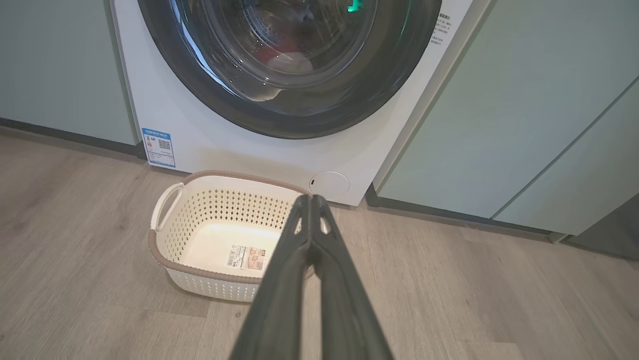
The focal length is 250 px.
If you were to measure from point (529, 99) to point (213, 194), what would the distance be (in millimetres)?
724

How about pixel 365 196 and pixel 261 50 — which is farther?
pixel 365 196

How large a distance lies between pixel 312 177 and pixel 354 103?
255mm

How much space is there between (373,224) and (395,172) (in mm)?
186

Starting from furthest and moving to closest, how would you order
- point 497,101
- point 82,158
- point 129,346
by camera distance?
point 82,158 → point 497,101 → point 129,346

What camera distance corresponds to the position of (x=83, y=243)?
0.493 meters

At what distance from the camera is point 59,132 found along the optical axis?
0.615m

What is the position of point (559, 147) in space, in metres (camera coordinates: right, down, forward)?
(0.614, -0.069, 0.595)

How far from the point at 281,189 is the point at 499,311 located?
659 millimetres

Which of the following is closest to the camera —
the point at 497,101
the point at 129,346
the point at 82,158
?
the point at 129,346

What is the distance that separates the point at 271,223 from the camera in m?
0.609

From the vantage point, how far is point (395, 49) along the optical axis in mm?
412

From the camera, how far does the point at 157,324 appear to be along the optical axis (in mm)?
421

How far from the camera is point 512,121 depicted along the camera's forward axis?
545mm

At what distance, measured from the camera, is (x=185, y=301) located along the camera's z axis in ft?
1.509

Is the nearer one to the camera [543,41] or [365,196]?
[543,41]

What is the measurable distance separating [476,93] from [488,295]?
0.545m

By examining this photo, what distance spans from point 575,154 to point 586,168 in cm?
9.0

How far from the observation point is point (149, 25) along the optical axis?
398 mm

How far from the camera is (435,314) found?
0.574 m

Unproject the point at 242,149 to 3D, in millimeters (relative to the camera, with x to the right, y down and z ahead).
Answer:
(-188, -62, 606)

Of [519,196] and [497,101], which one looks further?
[519,196]

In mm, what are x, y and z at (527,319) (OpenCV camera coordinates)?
(568, 392, 631)
